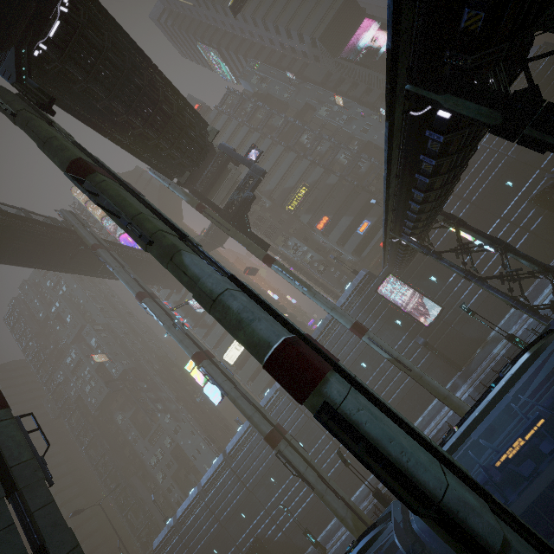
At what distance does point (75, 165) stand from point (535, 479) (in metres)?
16.0

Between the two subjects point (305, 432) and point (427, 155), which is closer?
point (427, 155)

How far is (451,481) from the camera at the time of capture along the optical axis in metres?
4.74

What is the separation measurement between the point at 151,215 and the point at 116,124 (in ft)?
48.2

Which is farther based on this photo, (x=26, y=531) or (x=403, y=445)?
(x=26, y=531)

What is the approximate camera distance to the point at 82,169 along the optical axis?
28.5 feet

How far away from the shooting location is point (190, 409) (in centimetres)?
5738

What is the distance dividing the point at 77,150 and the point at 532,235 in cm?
3699

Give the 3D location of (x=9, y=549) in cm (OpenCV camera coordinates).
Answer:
(-803, 816, 830)

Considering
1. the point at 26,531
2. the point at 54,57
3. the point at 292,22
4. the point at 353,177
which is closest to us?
the point at 26,531

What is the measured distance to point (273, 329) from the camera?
5.95 metres

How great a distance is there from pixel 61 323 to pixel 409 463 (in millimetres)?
88121

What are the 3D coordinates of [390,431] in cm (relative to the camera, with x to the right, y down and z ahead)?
(206, 280, 502)

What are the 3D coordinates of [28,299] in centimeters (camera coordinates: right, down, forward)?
(-6677, 592, 7431)

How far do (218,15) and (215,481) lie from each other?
88.2 metres

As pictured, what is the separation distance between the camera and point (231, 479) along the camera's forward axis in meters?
34.9

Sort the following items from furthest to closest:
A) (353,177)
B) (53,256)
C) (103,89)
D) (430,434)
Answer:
(353,177) → (53,256) → (430,434) → (103,89)

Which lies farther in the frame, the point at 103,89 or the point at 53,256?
the point at 53,256

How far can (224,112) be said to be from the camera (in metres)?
56.7

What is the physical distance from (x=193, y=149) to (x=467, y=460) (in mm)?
28990

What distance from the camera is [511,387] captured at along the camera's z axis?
8.37 metres

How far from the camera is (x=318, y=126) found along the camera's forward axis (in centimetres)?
5134

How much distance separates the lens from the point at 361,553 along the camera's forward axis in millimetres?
9148
